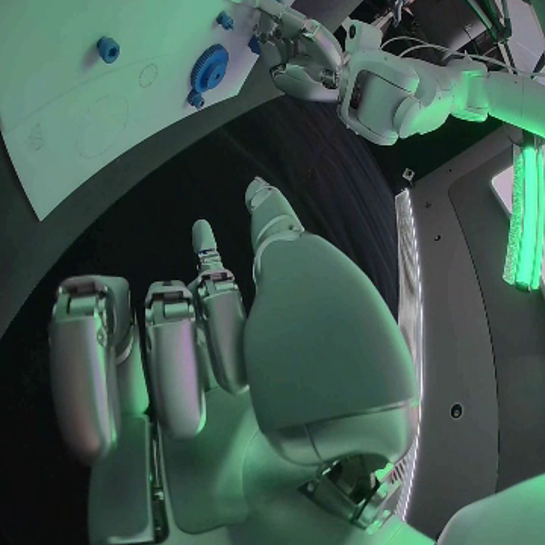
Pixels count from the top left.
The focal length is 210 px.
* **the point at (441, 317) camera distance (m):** 1.25
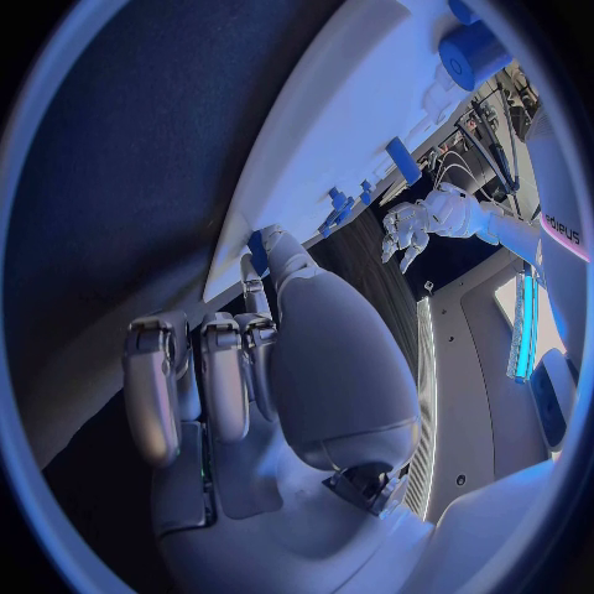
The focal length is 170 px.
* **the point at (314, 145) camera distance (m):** 0.06
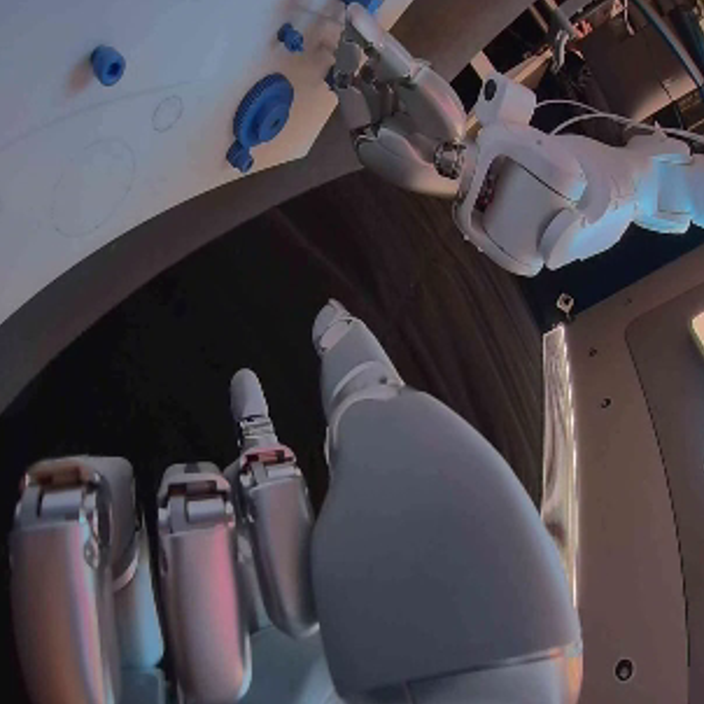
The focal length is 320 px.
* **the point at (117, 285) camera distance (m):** 0.26
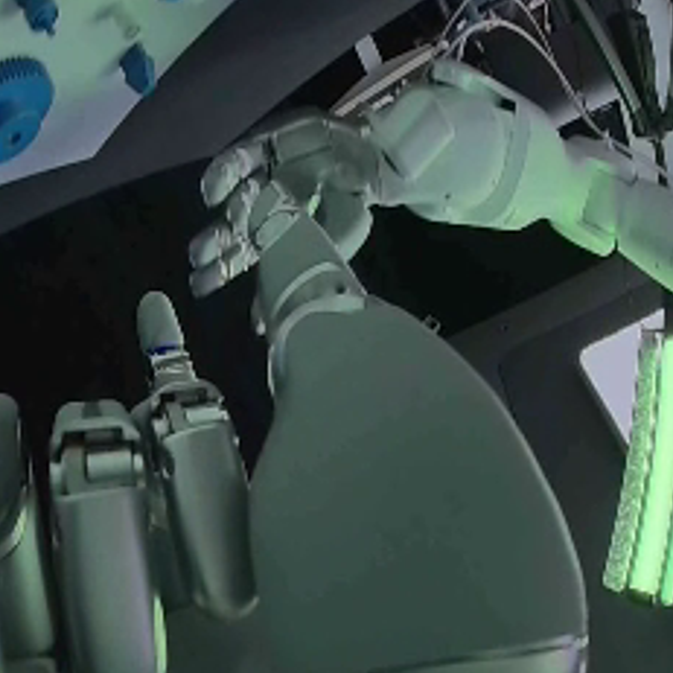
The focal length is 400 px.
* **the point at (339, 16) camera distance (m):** 0.43
